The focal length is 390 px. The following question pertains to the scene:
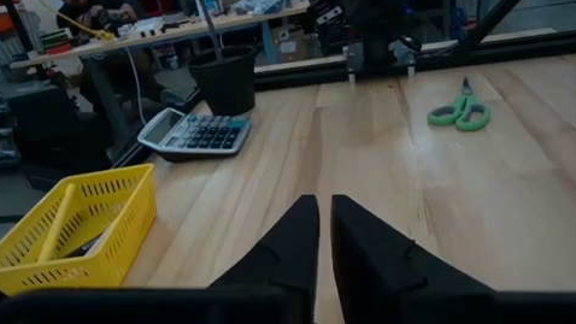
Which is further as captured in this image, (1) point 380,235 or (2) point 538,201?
(2) point 538,201

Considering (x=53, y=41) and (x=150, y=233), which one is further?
(x=53, y=41)

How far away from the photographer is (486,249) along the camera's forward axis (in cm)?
31.6

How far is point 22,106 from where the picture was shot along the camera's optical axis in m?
2.073

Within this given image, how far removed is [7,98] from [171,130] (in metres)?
1.962

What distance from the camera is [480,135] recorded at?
0.475 meters

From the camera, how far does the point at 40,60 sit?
2.350 m

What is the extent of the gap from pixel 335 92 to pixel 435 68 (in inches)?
7.57

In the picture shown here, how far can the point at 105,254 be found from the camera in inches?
12.87

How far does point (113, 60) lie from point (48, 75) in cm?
53.7

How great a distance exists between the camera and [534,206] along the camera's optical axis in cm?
34.9

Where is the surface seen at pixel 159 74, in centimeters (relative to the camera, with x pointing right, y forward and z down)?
(-114.9, 348.6, -79.0)

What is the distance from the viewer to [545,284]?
278 mm

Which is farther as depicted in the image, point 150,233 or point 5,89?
point 5,89

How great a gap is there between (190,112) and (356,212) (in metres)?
0.696

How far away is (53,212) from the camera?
41.7cm

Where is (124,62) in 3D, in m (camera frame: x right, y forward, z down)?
(-1.244, 2.961, -0.764)

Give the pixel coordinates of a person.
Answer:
(87, 1)
